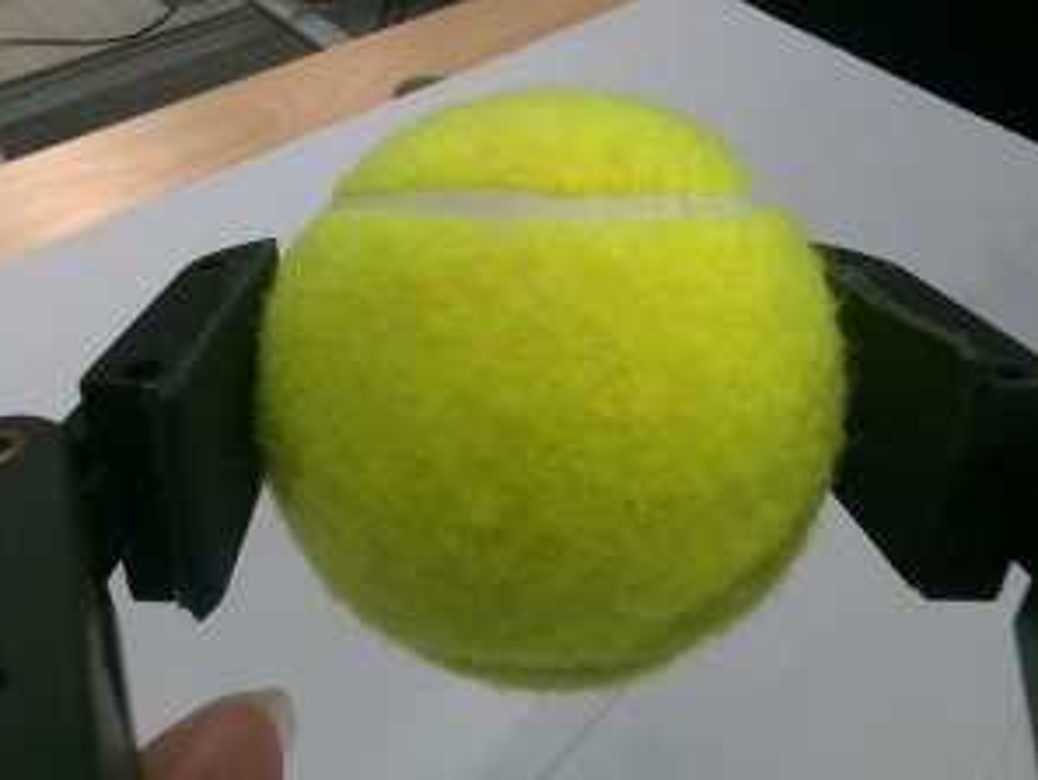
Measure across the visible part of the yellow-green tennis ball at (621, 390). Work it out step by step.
Physical span ≈ 6.8 cm
Opposite edges: (260, 390), (844, 390)
Span in the image = 844 - 260 = 584 px
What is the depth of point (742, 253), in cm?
8.0
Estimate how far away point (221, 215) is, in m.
0.362
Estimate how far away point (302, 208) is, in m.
0.370
